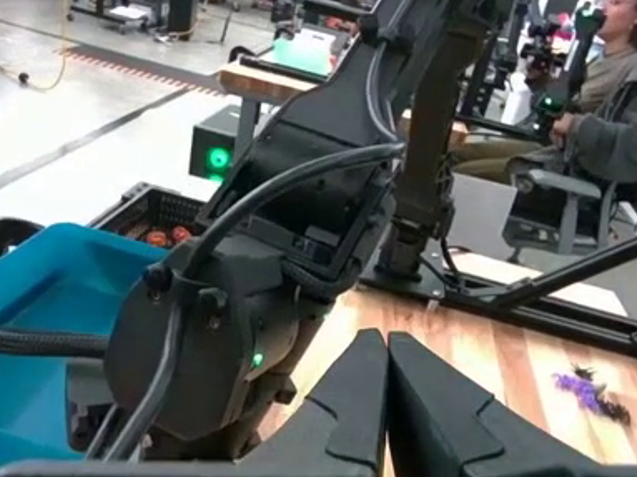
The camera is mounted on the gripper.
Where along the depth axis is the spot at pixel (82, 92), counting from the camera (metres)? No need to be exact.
About 3.86 metres.
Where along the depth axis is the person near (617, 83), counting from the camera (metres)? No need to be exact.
About 1.73 metres.
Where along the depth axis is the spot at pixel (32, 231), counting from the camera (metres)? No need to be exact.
About 0.57 metres.
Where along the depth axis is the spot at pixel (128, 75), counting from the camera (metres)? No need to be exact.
About 4.41 metres.
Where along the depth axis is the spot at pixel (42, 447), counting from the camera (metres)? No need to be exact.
About 0.33 metres.
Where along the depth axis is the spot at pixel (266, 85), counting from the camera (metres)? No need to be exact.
About 1.67 metres.
